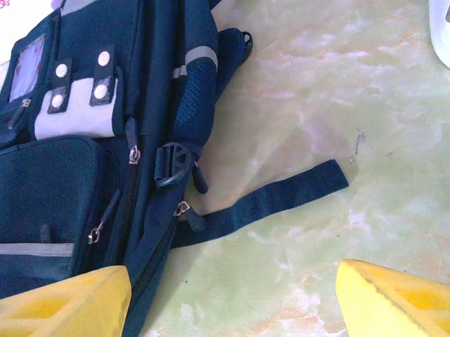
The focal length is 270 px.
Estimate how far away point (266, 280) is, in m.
0.212
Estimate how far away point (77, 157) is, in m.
0.230
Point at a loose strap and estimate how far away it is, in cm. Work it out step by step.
Pixel: (281, 197)
Opposite edges: (251, 192), (261, 218)
Size in the image = √((261 − 251)² + (218 − 192)²) = 28 px
True size ≈ 2.3 cm
Depth = focal length × true size / size in the image = 270 × 2.3 / 28 = 22.2 cm
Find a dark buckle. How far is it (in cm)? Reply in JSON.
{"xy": [174, 163], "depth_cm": 20.4}
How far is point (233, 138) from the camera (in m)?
0.264
